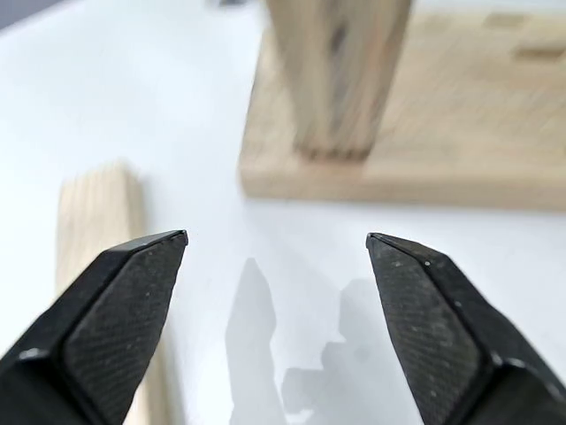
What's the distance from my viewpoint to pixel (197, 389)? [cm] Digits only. 11.5
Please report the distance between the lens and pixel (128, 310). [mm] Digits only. 64
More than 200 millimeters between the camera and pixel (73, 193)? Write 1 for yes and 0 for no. 0
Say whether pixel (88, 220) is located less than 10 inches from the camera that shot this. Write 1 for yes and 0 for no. 1
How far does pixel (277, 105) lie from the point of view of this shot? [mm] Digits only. 163
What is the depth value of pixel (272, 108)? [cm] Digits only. 16.2
